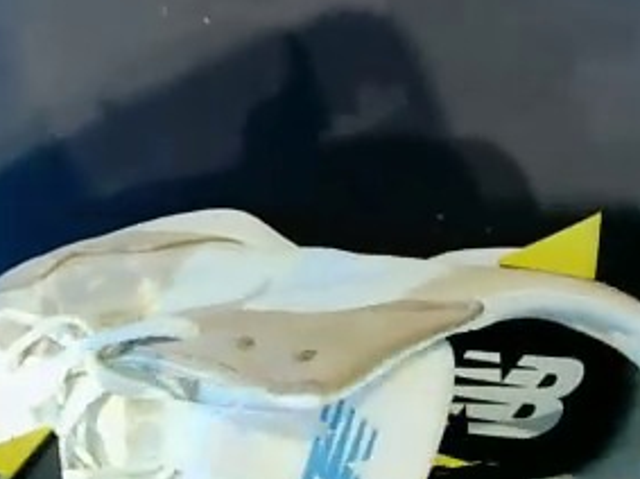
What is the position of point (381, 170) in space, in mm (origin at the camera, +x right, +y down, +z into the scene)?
(25, -27, 188)

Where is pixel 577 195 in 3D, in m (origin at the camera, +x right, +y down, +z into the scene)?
(0.109, -0.018, 0.178)

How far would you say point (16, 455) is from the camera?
7.3 centimetres

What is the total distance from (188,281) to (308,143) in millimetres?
80

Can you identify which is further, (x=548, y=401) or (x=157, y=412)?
(x=548, y=401)

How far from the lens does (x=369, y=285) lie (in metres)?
0.113

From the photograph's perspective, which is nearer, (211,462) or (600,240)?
(211,462)

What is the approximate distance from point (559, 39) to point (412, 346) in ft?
0.531

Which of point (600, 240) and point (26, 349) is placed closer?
point (26, 349)

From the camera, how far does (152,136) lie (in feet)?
0.650

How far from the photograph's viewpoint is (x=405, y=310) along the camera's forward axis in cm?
10.0

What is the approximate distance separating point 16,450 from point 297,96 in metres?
0.162

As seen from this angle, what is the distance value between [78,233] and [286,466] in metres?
0.164

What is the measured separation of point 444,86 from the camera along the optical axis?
0.600ft

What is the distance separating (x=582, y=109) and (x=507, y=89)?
0.035 metres

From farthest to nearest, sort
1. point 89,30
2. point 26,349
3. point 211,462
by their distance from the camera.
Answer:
1. point 89,30
2. point 26,349
3. point 211,462

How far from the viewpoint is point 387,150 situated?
0.613 feet

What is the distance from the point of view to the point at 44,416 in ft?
0.382

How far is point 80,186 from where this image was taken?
0.203 metres

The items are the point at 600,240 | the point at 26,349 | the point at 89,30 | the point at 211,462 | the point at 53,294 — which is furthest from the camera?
the point at 89,30

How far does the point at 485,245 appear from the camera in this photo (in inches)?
7.24

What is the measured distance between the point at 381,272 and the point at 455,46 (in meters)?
0.116

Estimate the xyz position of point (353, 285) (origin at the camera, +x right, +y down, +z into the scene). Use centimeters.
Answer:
(0.8, 1.1, 11.5)
